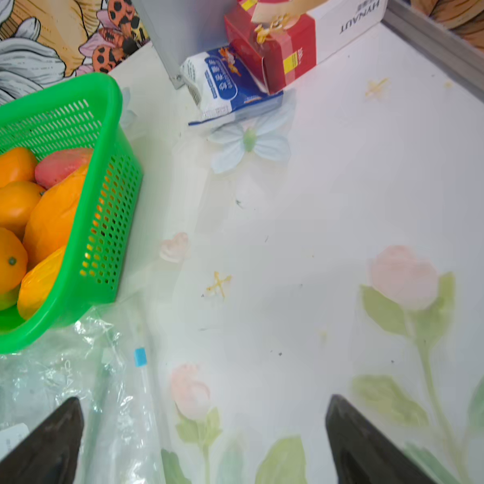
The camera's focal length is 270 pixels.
[INFO] finger alignment to the green basket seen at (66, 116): left 170 millimetres, then up 79 millimetres
[INFO] axial distance tip to the green basket: 301 millimetres
